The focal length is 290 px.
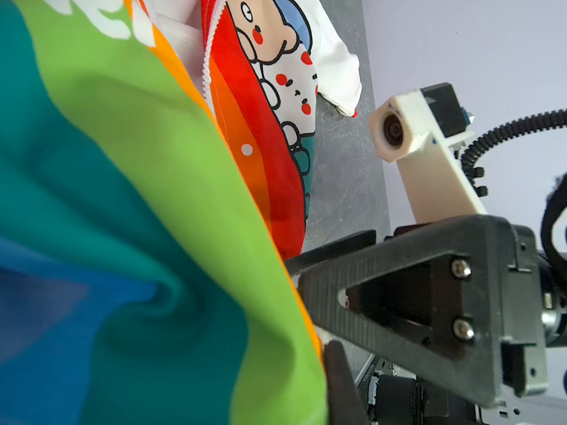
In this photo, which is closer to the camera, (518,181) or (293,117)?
(293,117)

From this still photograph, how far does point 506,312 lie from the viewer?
0.360 feet

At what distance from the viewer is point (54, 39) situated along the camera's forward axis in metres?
0.081

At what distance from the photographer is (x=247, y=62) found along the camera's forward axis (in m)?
0.230

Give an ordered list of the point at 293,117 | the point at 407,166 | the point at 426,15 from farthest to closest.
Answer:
the point at 426,15
the point at 293,117
the point at 407,166

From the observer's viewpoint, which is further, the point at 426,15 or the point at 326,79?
the point at 426,15

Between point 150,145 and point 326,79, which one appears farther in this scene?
point 326,79

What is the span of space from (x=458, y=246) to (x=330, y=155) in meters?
0.322

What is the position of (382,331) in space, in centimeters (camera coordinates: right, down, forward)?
(3.7, 4.1, 10.8)

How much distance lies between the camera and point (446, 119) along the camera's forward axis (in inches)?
6.09

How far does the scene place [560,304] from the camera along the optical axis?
0.146 metres

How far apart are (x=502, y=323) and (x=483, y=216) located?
39mm

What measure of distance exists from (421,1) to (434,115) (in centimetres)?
67.5

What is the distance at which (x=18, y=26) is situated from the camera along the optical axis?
77mm

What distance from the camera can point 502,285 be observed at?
109mm

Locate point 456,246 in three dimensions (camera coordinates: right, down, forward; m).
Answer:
(0.069, 0.013, 0.112)

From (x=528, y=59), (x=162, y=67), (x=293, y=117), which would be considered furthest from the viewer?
(x=528, y=59)

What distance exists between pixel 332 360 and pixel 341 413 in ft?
0.046

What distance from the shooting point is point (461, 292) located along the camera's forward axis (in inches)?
4.37

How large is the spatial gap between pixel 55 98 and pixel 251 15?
0.212 metres

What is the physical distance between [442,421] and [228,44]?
438 mm

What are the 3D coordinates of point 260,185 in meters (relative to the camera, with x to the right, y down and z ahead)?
(-0.016, -0.020, 0.223)

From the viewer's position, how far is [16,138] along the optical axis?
7.5 cm
